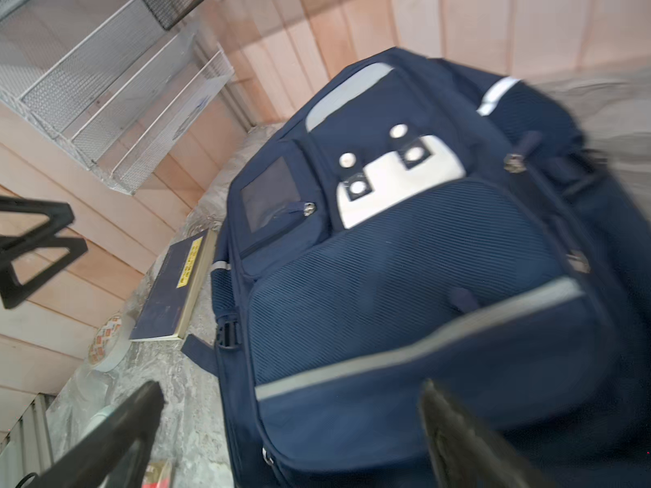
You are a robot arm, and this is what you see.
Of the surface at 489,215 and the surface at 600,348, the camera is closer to the surface at 600,348.
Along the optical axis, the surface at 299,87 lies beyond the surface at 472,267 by 37 cm.
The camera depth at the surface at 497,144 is 26 cm.
